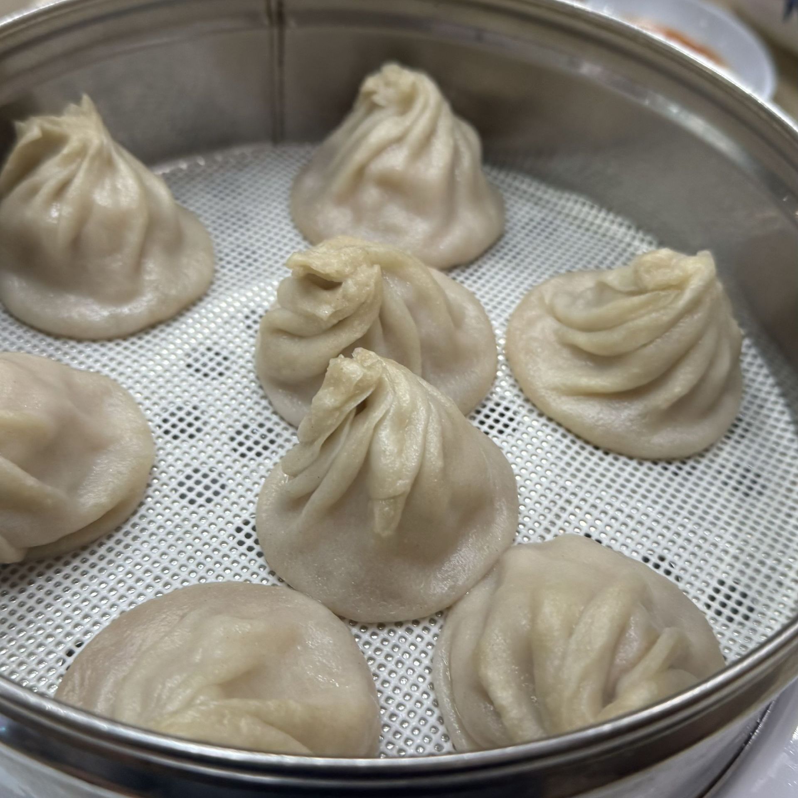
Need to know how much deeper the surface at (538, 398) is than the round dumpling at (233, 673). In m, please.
The gap is 0.065 metres.
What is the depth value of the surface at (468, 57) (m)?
I'd estimate 0.317 metres.
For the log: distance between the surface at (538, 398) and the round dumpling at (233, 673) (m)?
Somewhere around 0.101 metres.
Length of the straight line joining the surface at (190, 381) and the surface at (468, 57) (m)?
Close to 0.112 metres.
